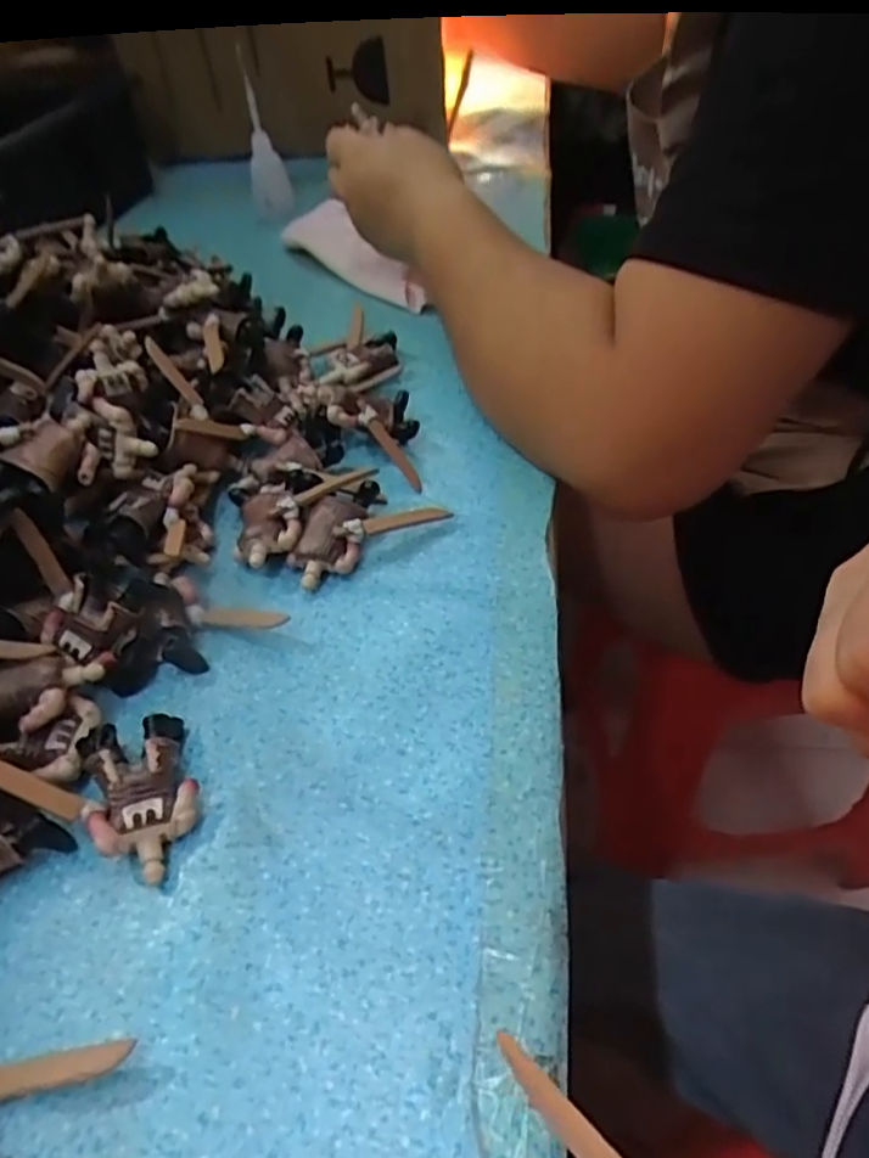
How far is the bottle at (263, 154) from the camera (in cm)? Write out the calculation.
Endpoints: (236, 44), (285, 217)
Real size ≈ 14.6 cm
Apparent size = √((285 - 236)² + (217 - 44)²) = 180 px
Focal length ≈ 730 px
Depth = focal length × real size / apparent size = 730 × 14.6 / 180 = 59.2 cm
